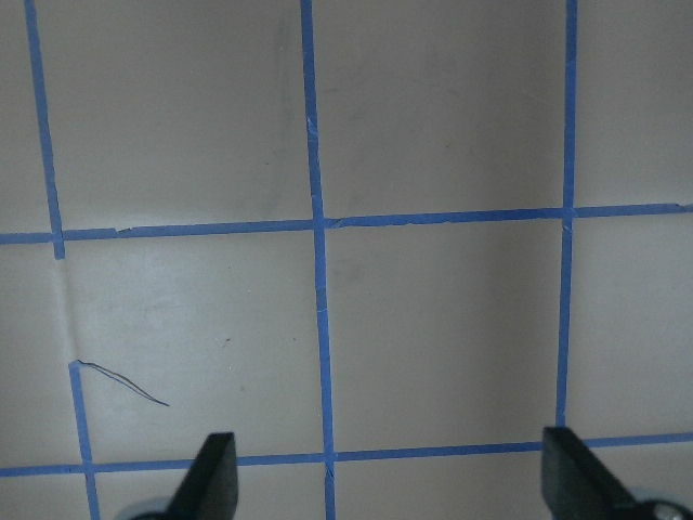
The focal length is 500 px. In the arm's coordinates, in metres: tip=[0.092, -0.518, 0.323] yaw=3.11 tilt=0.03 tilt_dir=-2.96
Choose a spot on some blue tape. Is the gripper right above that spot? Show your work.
Blue tape: at (56, 235)
Going straight down, the gripper lands at: (354, 288)
Error right in the image ≈ -0.279 m
Error up in the image ≈ 0.059 m
Image right, in the arm's axes = (cos(yaw), sin(yaw)) = (cos(3.11), sin(3.11)) = (-1.000, 0.032)
Image up, in the arm's axes = (-sin(yaw), cos(yaw)) = (-0.032, -1.000)
Move = error right × image right + error up × image up = -0.279 × (-1.000, 0.032) + 0.059 × (-0.032, -1.000) = (0.277, -0.068) m
Goal = tip + move = (0.092, -0.518) + (0.277, -0.068) = (0.369, -0.586) m
Distance to move = √(0.277² + (-0.068)²) = 0.285 m
Lined up (within 0.02 m)? 0.285 ≥ 0.02, so no
